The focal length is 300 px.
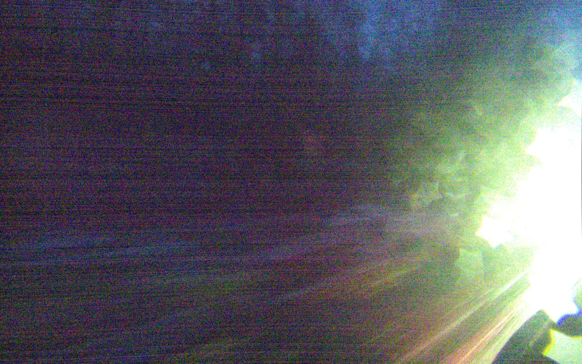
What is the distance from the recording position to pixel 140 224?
467 centimetres

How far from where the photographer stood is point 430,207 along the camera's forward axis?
881cm

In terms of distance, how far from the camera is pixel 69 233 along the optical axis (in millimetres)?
3866

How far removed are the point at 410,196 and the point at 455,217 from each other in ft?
10.4

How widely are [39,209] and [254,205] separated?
14.5 feet

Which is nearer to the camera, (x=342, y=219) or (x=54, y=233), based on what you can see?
(x=54, y=233)

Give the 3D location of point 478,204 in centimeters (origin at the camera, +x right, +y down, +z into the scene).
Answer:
(598, 78, 939)

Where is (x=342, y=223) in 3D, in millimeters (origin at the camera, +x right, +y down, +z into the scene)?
(1257, 982, 6858)

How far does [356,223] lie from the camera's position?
6.79m

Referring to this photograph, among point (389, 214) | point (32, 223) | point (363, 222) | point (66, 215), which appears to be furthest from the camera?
point (389, 214)

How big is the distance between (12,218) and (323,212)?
6.08 metres

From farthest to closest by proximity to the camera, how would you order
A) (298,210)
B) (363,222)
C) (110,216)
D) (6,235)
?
(298,210) > (363,222) > (110,216) > (6,235)

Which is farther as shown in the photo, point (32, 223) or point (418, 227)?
point (418, 227)

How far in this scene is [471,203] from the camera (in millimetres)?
9435

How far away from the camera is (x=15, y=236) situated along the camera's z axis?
367 centimetres

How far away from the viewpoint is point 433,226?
7188 mm

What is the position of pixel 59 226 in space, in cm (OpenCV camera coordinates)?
(-309, 63, 409)

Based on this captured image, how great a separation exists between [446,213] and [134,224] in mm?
7585

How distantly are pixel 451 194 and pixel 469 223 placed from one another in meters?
4.98

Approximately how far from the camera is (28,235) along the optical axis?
3.62 m

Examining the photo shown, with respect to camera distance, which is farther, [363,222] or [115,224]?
[363,222]

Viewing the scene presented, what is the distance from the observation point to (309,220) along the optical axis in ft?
22.6

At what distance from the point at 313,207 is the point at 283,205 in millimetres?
997
